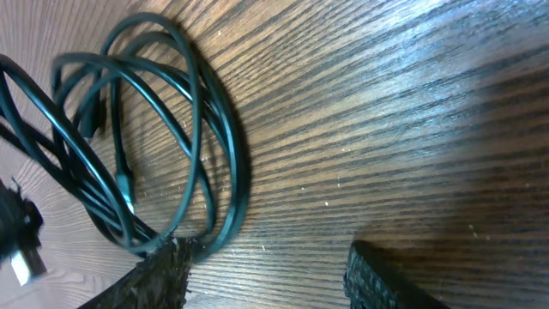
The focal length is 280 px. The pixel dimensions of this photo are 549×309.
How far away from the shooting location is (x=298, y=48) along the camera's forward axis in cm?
9.0

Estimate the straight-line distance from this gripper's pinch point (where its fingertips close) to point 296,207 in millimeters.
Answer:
21

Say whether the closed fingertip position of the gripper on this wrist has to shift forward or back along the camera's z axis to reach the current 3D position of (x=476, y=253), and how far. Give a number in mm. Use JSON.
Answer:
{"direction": "back", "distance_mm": 21}

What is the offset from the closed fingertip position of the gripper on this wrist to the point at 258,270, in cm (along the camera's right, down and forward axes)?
(-0.6, 2.1, 3.6)

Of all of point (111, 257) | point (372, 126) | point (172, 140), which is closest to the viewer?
point (372, 126)

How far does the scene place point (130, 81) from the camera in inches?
5.24

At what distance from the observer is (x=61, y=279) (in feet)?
1.42

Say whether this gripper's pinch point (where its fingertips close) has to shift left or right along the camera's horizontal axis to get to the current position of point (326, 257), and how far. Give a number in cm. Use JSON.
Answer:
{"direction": "right", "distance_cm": 2.1}

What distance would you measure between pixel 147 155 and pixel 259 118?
0.303 ft

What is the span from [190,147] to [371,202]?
0.279 ft

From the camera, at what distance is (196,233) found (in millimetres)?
156

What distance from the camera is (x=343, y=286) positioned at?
0.10 meters

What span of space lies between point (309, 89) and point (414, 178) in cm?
4.2

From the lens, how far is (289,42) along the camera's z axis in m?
0.09

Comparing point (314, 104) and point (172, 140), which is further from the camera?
point (172, 140)

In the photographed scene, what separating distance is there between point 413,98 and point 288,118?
0.134 ft

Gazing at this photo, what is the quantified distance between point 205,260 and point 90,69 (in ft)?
0.43

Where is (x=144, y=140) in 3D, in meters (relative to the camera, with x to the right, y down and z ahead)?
(-0.076, -0.008, 0.165)

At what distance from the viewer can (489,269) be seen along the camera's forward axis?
7.3cm

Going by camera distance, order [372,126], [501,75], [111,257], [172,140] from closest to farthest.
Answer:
1. [501,75]
2. [372,126]
3. [172,140]
4. [111,257]

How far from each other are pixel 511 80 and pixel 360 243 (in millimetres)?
59

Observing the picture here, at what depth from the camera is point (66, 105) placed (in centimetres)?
22.9

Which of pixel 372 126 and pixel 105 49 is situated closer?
pixel 372 126

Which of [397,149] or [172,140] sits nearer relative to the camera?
[397,149]

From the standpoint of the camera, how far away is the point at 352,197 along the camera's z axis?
3.61 inches

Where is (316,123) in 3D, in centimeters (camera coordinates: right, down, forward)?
(1.5, -1.0, 9.3)

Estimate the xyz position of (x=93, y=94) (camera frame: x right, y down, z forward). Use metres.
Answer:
(-0.111, -0.036, 0.172)
